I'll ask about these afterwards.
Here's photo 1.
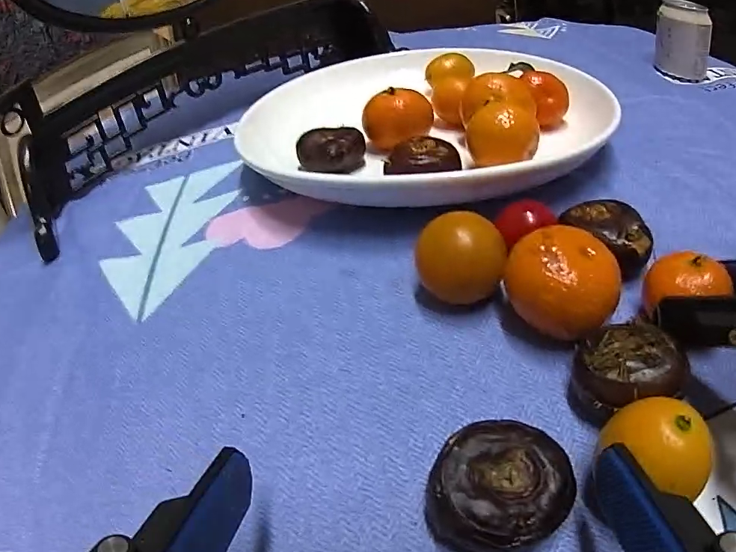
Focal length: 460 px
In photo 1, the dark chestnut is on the right.
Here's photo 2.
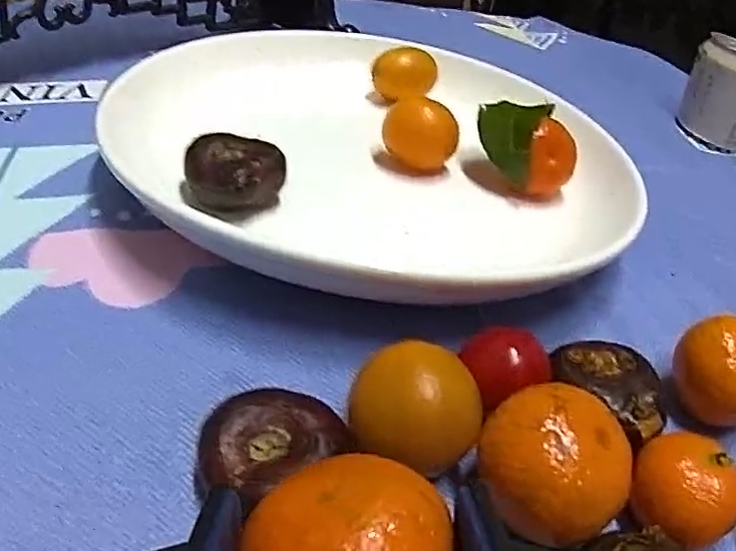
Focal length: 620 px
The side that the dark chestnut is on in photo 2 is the left.
